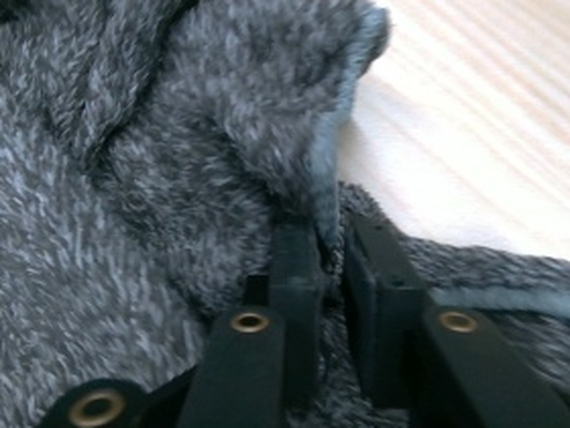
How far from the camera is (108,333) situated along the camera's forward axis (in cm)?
10.8

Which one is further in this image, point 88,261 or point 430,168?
point 430,168

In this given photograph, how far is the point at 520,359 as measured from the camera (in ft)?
0.200

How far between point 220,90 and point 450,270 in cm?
8.3

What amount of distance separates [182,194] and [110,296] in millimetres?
34

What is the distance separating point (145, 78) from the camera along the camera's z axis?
0.144m

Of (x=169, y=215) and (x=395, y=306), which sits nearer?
(x=395, y=306)

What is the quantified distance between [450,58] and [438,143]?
0.037 metres

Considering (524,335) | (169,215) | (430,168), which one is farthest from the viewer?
(430,168)

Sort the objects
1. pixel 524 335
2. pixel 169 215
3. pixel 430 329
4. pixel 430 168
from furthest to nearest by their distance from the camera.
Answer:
pixel 430 168 > pixel 169 215 > pixel 524 335 > pixel 430 329

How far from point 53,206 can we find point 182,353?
0.055m

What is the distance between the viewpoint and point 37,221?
0.392 ft

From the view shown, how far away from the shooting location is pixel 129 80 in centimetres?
14.1

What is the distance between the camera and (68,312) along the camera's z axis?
109mm

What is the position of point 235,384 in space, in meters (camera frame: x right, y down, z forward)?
(-0.006, 0.022, 0.057)

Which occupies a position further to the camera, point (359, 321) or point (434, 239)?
point (434, 239)

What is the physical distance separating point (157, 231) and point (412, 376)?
82mm

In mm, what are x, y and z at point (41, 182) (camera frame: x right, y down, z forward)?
(-69, -9, 125)

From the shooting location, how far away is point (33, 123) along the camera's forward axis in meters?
0.137

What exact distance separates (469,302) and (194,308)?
7.0 centimetres

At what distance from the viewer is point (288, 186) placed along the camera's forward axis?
0.109m

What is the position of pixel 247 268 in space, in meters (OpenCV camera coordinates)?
(-0.010, 0.014, 0.114)

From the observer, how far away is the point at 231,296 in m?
0.112
